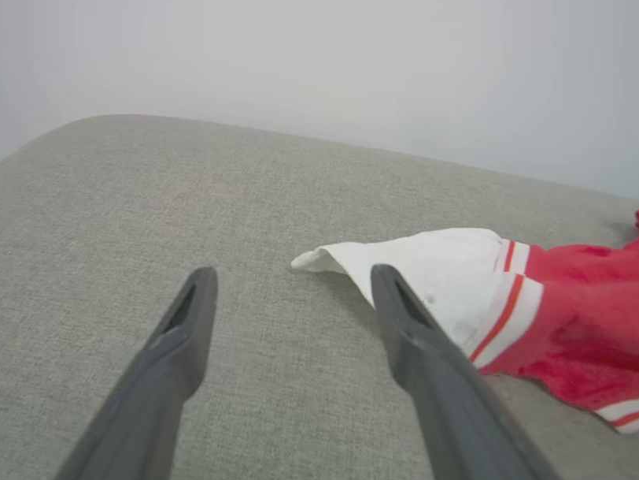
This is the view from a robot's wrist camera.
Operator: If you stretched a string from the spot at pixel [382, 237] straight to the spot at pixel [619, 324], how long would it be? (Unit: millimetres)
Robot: 143 mm
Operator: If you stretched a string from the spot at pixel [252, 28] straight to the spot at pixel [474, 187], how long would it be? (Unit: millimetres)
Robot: 350 mm
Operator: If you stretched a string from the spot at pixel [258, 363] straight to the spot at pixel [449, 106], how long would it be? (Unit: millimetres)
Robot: 469 mm
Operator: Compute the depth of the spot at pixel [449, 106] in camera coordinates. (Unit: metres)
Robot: 0.538 m
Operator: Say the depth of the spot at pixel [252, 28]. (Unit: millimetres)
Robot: 489 mm
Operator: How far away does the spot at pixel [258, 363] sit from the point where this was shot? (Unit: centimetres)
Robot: 20.3 cm
